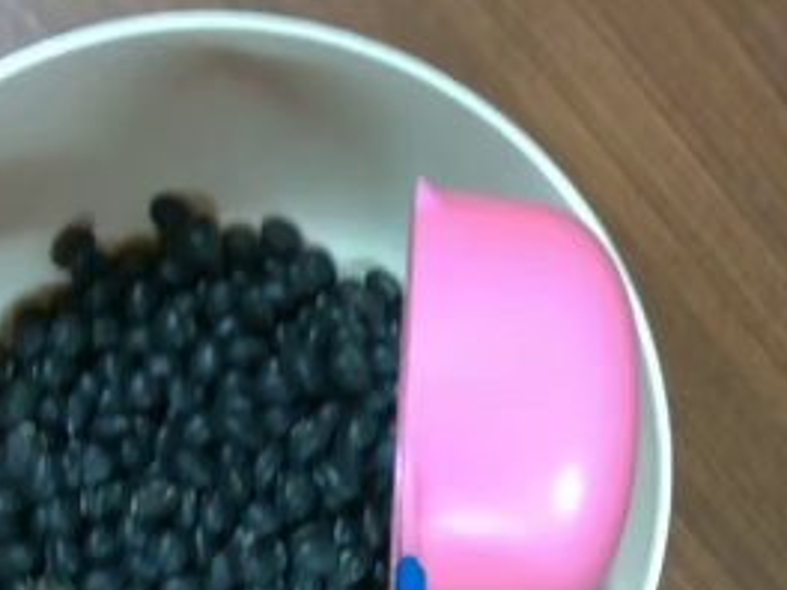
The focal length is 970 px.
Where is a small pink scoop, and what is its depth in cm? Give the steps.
Location: (517, 442)
Opposite edges: (402, 409), (637, 421)
Apparent span = sqrt((637 - 402)^2 + (421 - 409)^2) = 235 px
Real span: about 3.1 cm
Distance from the camera = focal length * real span / apparent span = 970 * 3.1 / 235 = 12.8 cm
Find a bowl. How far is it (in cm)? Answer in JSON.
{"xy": [263, 111], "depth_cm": 20.7}
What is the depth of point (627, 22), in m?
0.326
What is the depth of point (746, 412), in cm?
33.1
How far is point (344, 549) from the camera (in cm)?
22.1
